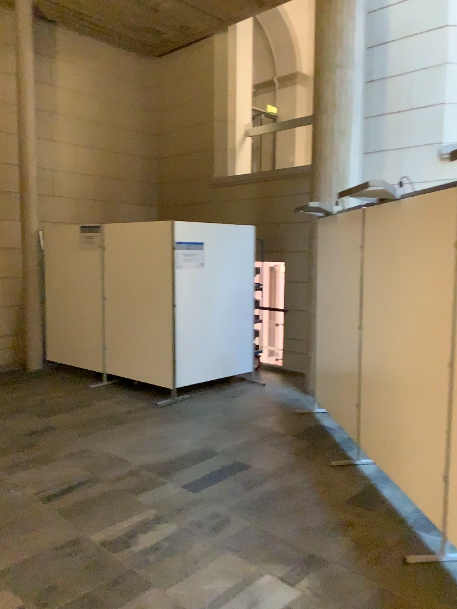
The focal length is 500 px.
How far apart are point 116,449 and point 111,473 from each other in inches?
16.8

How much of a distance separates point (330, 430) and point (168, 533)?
6.67 ft

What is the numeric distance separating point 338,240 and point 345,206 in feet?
1.21

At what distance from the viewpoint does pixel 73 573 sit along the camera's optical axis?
250 cm

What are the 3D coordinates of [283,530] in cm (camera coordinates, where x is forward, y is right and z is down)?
(288, 32, 133)

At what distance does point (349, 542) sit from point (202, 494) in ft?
3.25

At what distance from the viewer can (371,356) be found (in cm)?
364

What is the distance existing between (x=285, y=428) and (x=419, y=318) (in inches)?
79.8

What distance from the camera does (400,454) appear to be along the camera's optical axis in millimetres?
3170

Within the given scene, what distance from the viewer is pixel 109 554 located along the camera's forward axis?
266cm

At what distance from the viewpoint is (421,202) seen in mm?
2875

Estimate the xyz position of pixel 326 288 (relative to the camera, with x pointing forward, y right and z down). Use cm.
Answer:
(456, 89, -9)

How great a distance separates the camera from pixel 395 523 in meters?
2.97

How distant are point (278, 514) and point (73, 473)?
1.50m

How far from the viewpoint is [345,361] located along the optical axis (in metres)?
4.20

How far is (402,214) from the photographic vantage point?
3.13 m

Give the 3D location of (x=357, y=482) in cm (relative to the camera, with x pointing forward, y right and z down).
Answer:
(350, 90, 128)

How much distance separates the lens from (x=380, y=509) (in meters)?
3.13
